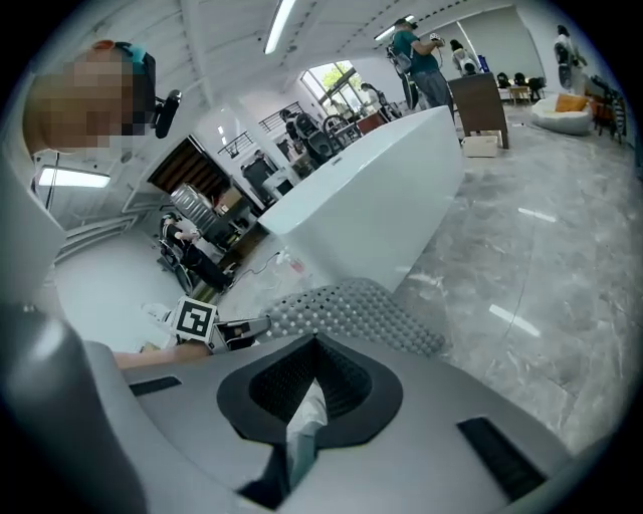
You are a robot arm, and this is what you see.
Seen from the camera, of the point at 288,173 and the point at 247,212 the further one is the point at 247,212.
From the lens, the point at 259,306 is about 4.4 feet away.
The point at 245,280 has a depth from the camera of 6.6 feet.
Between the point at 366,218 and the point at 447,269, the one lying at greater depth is the point at 447,269.
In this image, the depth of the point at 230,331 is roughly 0.8 feet.
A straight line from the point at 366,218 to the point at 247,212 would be 10.5 feet long.
